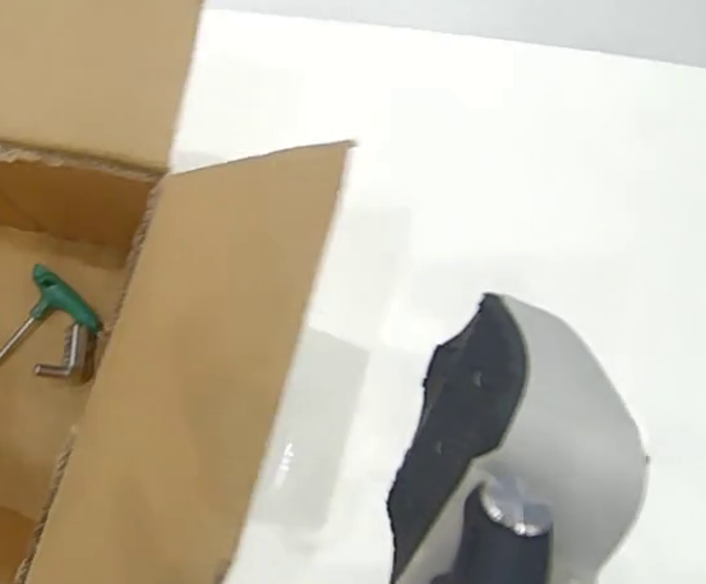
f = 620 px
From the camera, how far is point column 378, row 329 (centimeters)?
45.0 cm.

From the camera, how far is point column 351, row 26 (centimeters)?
51.8 cm.

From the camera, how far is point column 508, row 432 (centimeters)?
8.5 cm.

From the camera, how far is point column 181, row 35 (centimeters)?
30.0 cm.

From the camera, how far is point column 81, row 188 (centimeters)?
34.3 cm.

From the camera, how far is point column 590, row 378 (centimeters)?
9.5 cm.

